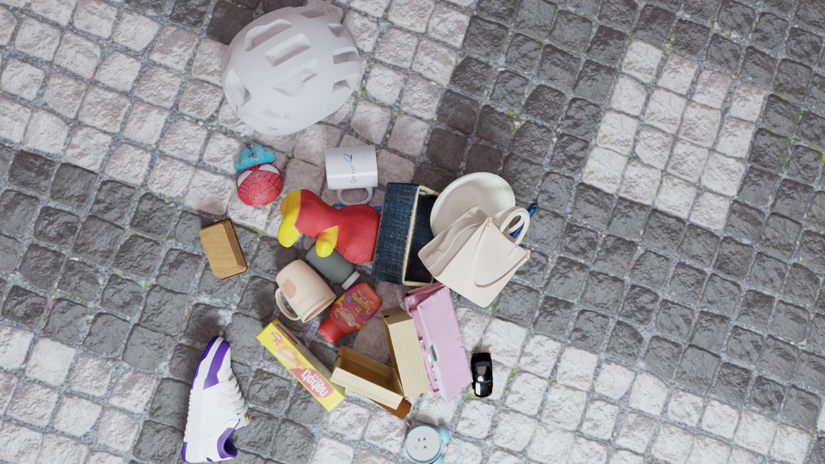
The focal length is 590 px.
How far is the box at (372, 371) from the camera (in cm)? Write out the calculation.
Edge pixels: (394, 307), (394, 409)
Actual span ≈ 18.8 cm
Span in pixels = 409 − 307 = 102 px
Distance = focal length × actual span ÷ span in pixels = 590 × 18.8 ÷ 102 = 108.7 cm
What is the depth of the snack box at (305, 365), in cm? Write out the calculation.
Edge pixels: (265, 326), (340, 402)
Actual span ≈ 20.8 cm
Span in pixels = √((340 − 265)² + (402 − 326)²) = 107 px
Distance = focal length × actual span ÷ span in pixels = 590 × 20.8 ÷ 107 = 114.7 cm
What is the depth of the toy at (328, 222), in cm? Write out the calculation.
Edge pixels: (280, 212), (377, 236)
Actual span ≈ 18.9 cm
Span in pixels = √((377 − 280)² + (236 − 212)²) = 100 px
Distance = focal length × actual span ÷ span in pixels = 590 × 18.9 ÷ 100 = 111.5 cm
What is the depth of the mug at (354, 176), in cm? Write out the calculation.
Edge pixels: (350, 146), (350, 205)
Actual span ≈ 11.7 cm
Span in pixels = 205 − 146 = 59 px
Distance = focal length × actual span ÷ span in pixels = 590 × 11.7 ÷ 59 = 117.0 cm
